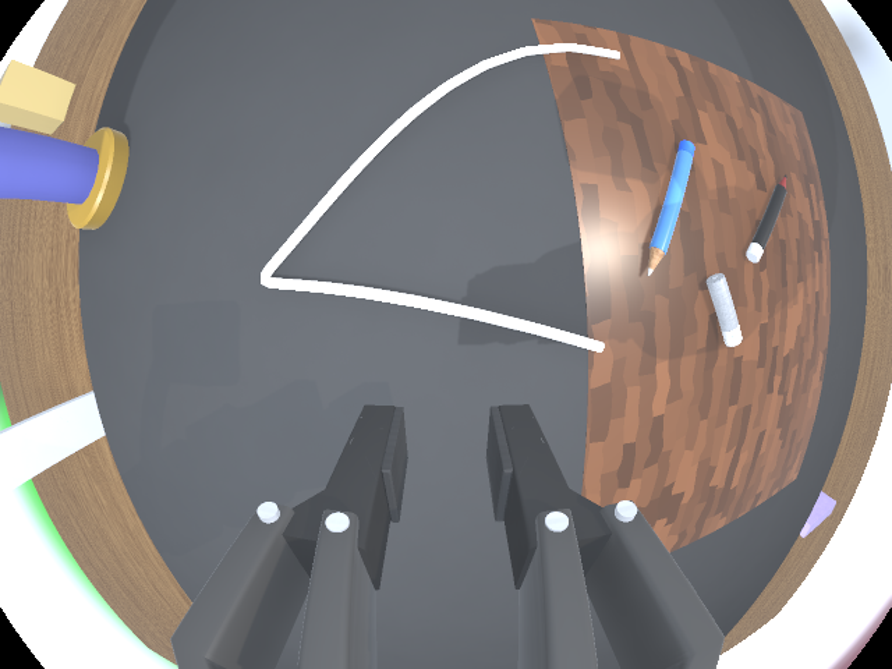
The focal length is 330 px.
Do we move right or left to line up with the marker seen at x=767, y=222?
A: left
B: right
-> B: right
Do we move right or left to line up with pixel x=783, y=332?
A: right
B: left
-> A: right
Do we move right or left to line up with the battery?
A: left
B: right
-> B: right
Do we move right or left to line up with the marker seen at x=671, y=204?
A: right
B: left
-> A: right
Do we move right or left to line up with pixel x=317, y=383?
A: right
B: left
-> B: left
Do we move right or left to line up with pixel x=389, y=4?
A: right
B: left
-> B: left
How far is the marker seen at x=767, y=222 in front of your fingers, counting only the gripper's forward direction?
A: 90 millimeters
B: 45 millimeters
-> A: 90 millimeters
Please estimate how far the battery lies ahead of the gripper tips along its pointing axis.
A: 34 millimeters
B: 72 millimeters
-> B: 72 millimeters
